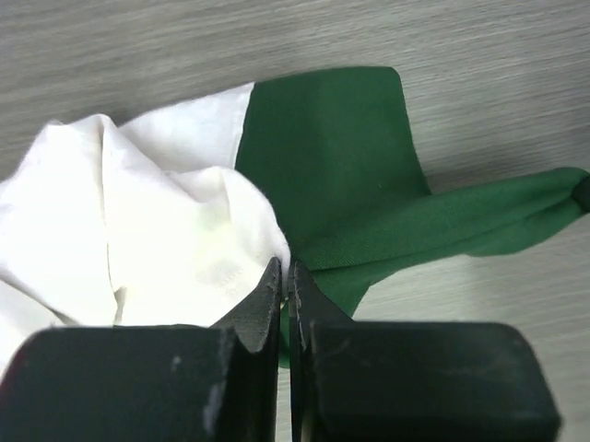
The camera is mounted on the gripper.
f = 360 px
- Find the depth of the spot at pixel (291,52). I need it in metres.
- 0.243 metres.
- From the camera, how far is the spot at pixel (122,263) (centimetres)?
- Approximately 22.1 centimetres.
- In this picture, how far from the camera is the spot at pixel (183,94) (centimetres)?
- Depth: 24.5 centimetres.
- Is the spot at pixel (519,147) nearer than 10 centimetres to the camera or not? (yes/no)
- No
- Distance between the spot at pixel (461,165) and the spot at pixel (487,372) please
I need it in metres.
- Close to 0.262 metres.
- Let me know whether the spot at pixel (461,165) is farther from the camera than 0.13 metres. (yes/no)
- Yes
